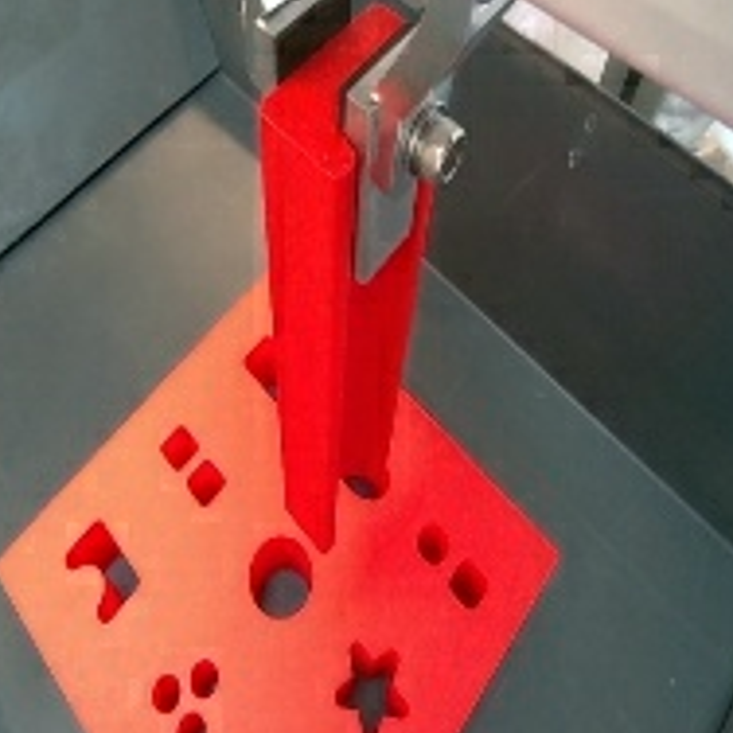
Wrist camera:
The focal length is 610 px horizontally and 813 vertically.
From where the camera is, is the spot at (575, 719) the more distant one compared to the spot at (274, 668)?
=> yes
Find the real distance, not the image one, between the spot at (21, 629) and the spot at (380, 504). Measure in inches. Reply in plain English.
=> About 9.1 in apart.
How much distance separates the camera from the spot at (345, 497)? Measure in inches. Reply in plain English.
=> Around 14.2 in.
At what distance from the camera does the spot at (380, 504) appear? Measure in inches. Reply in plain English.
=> Roughly 14.2 in.
